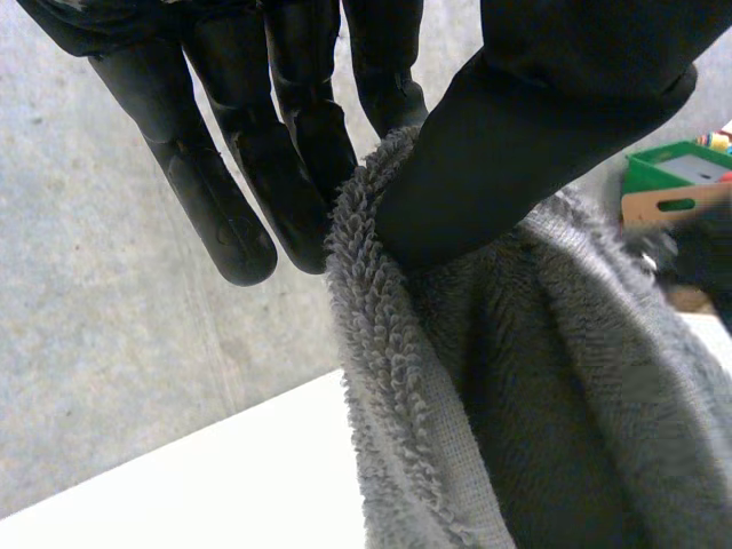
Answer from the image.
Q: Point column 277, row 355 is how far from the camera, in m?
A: 0.776
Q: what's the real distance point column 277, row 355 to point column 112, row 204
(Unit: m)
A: 0.346
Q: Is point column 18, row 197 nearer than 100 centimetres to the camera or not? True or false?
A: true
